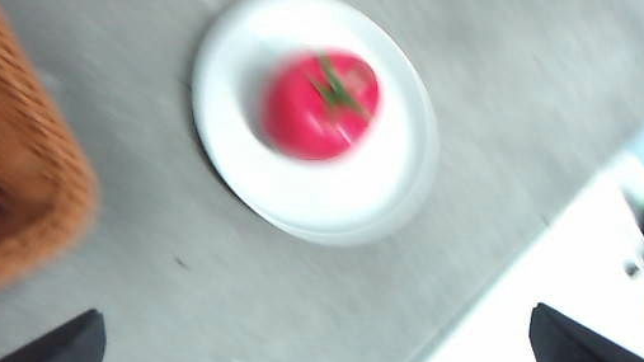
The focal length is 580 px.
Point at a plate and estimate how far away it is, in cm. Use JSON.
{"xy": [393, 197], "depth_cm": 42.9}
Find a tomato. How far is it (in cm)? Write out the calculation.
Pixel: (322, 107)
Edges: (262, 111), (378, 102)
Size in the image = √((378 - 262)² + (111 - 102)²) = 116 px
Real size ≈ 7.6 cm
Distance = focal length · real size / size in the image = 580 · 7.6 / 116 = 38.0 cm
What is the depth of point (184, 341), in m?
0.345
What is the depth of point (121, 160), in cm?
35.5
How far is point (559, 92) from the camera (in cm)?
55.7
